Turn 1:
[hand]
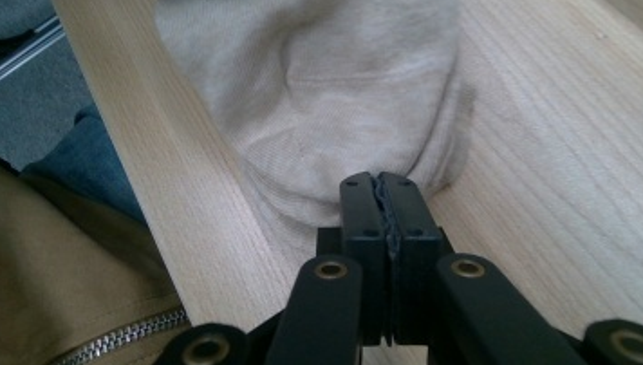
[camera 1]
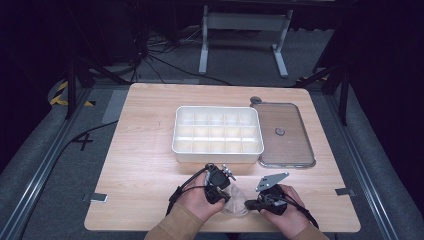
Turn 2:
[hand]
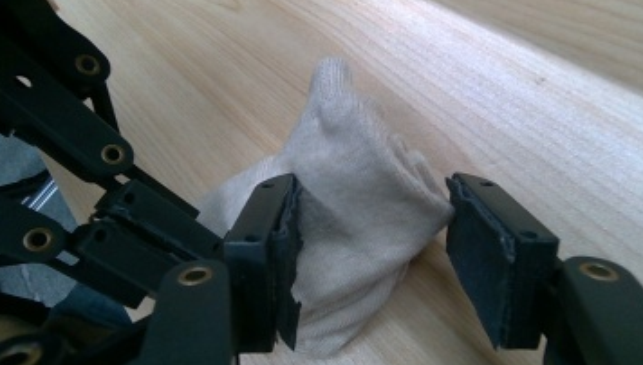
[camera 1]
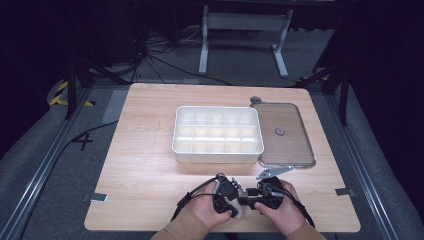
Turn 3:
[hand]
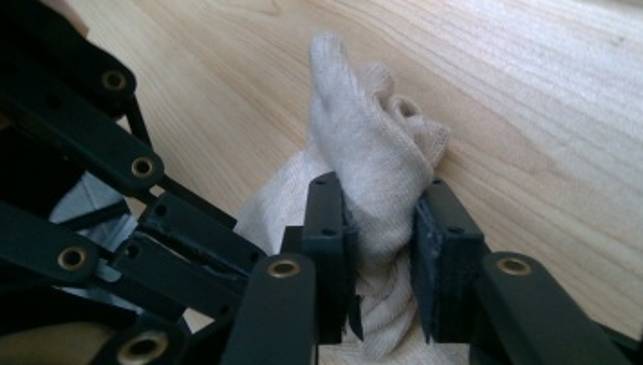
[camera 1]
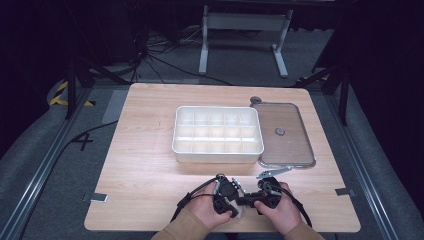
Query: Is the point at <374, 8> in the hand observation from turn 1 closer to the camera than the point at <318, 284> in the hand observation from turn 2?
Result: Nope
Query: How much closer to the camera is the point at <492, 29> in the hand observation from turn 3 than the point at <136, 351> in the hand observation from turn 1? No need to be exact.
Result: 4cm
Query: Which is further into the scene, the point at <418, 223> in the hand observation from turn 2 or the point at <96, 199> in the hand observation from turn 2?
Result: The point at <96, 199> in the hand observation from turn 2
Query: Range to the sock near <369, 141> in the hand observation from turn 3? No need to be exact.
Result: Roughly 9cm
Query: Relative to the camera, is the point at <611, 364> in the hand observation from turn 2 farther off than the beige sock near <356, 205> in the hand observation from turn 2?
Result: Nope
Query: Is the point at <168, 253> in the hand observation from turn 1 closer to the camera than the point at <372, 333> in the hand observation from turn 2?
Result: Nope
